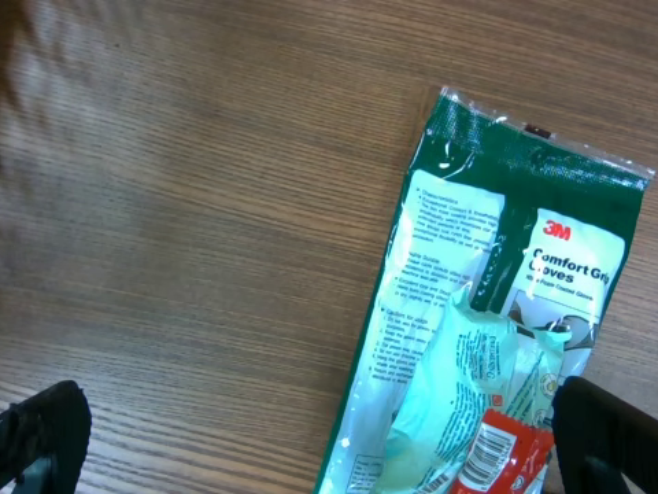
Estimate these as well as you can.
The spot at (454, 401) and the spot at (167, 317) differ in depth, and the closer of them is the spot at (454, 401).
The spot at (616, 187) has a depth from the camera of 10.2 in.
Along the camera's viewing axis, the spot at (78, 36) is 9.3 in out.
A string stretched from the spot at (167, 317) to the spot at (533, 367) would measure 7.5 in.
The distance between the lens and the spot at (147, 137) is 9.5 in.
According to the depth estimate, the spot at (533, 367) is 8.5 in from the camera.
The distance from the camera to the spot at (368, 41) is 9.8 in.
